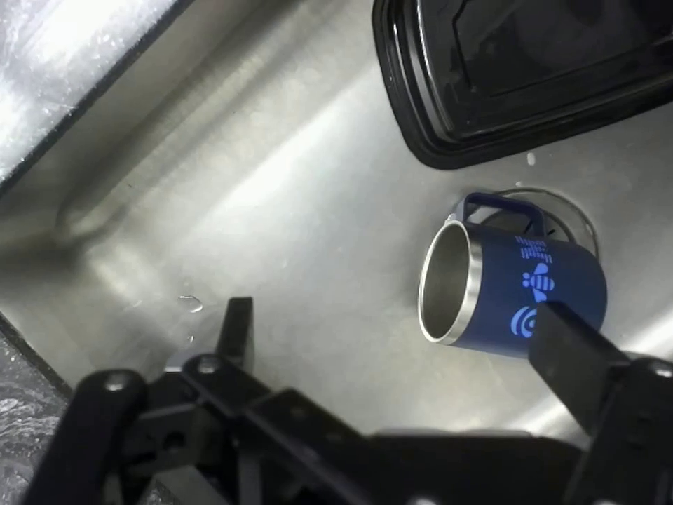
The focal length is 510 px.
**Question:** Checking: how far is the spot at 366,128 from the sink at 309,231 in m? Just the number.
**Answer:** 0.090

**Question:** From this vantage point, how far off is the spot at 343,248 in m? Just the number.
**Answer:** 0.410

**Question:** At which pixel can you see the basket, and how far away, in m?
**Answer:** not found

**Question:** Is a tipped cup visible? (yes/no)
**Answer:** yes

